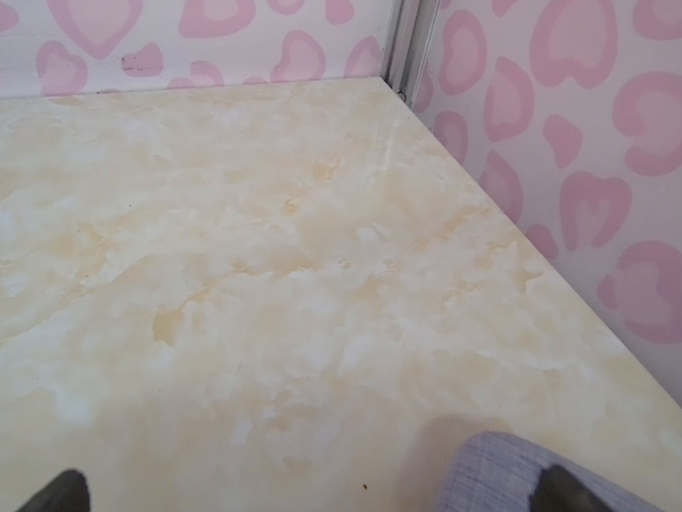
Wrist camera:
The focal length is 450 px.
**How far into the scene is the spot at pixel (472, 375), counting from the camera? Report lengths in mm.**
237 mm

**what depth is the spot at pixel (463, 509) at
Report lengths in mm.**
162 mm

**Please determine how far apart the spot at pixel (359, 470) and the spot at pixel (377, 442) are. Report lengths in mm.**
15 mm

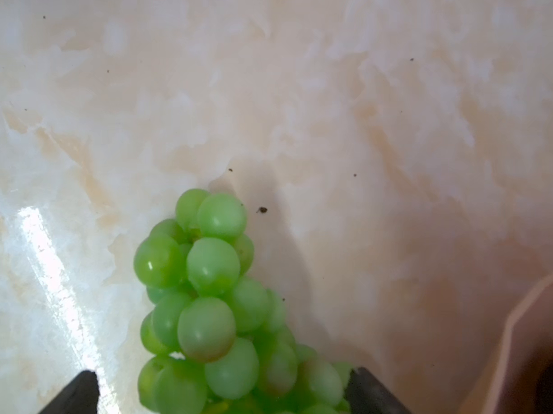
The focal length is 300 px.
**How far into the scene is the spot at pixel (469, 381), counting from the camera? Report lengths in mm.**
171 mm

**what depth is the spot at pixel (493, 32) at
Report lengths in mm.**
187 mm

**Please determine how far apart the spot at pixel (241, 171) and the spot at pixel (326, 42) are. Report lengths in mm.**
77 mm

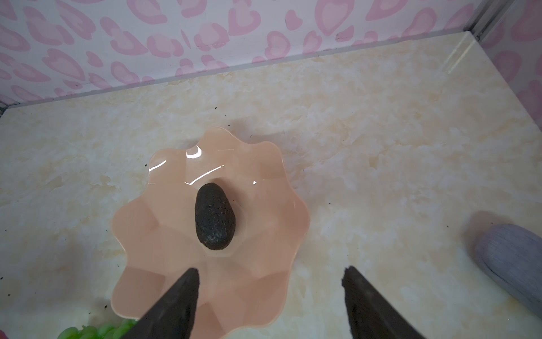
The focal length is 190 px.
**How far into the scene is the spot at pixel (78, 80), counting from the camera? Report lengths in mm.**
478 mm

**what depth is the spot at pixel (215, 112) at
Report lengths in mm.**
388 mm

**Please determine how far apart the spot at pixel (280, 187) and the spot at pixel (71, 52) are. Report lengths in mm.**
545 mm

